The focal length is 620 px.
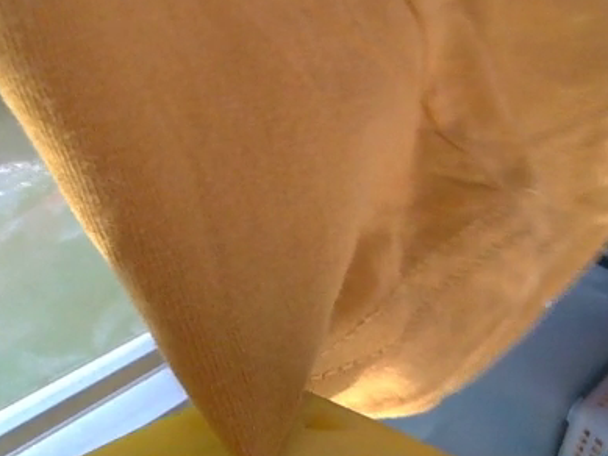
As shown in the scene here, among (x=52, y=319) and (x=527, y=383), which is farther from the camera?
(x=527, y=383)

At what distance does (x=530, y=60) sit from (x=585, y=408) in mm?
570

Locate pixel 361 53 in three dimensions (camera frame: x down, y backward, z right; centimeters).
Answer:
(-4.4, -15.3, 1.4)

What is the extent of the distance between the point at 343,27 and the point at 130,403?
13.6 cm

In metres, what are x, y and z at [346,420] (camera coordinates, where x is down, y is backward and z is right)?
(0.025, -0.081, 0.005)

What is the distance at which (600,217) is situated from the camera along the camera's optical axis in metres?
0.190

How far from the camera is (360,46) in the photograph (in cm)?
15.3

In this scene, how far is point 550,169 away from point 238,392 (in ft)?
0.424

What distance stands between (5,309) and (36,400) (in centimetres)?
3.4

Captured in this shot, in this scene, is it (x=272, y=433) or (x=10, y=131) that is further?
(x=10, y=131)

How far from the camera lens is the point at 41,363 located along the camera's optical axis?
173 mm

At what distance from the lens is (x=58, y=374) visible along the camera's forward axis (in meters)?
0.178

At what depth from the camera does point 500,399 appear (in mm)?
504

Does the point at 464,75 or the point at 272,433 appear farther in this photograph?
the point at 464,75

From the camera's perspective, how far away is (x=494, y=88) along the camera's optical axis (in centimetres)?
17.5

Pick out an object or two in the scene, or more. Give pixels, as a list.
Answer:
- fabric [274,133]

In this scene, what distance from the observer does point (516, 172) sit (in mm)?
173

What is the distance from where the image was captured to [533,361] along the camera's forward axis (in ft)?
1.728
